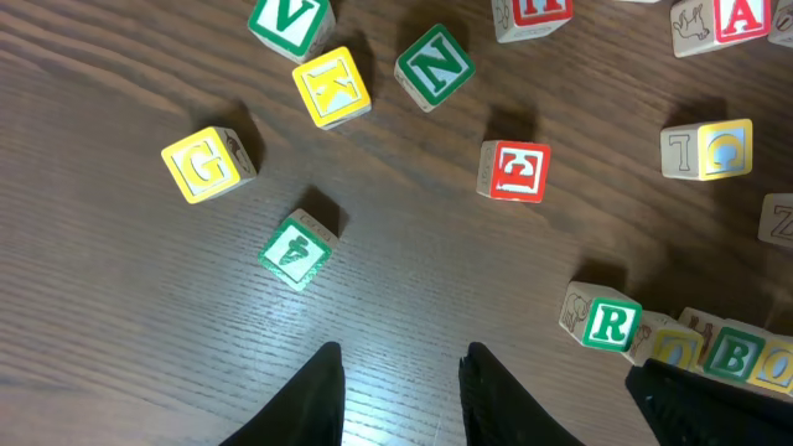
Q1. Width of the yellow cube near (x=328, y=81) greater than 1.4 centimetres? Yes or no?
A1. yes

Q2. how wide the green block near (x=436, y=66) is? Round it. Write numbers in words.
A2. three centimetres

Q3. How far should the jaws open to grab the yellow block near (x=725, y=136)? Round it. Write numbers in words.
A3. three centimetres

Q4. How far does the green block near (x=436, y=66) lie from the point of view of this shot? Round it. Write numbers in words.
A4. twenty centimetres

Q5. How far are the yellow cube near (x=328, y=81) and the green block near (x=436, y=66) from each other? Round it. Write numbers in words.
A5. five centimetres

